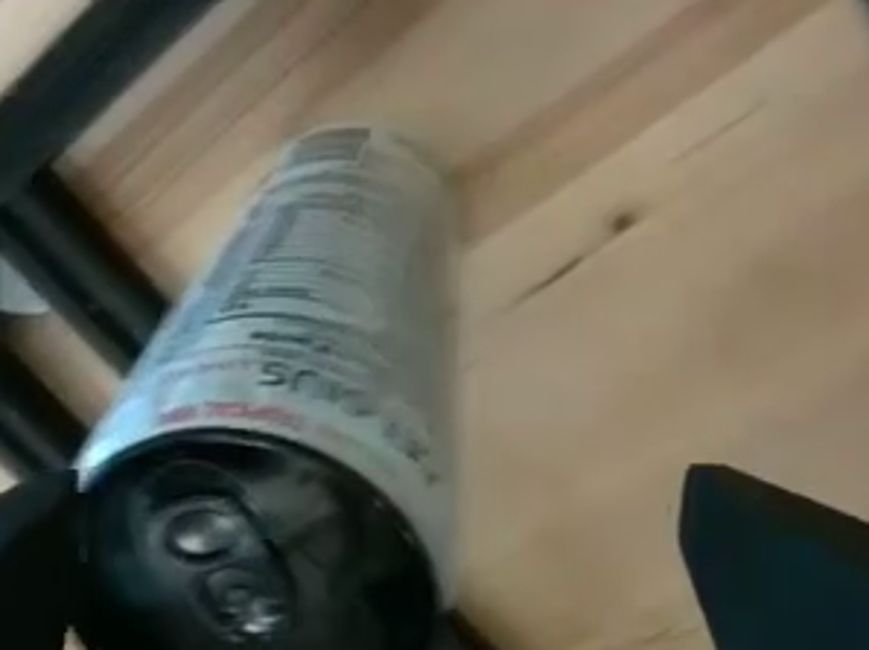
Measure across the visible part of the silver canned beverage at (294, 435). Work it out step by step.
Actual size ≈ 4.8 cm
Endpoints: (91, 435), (450, 435)
Size in pixels = 450 - 91 = 359 px
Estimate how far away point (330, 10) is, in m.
0.239
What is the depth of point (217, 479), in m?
0.115
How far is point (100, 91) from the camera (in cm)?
24.2
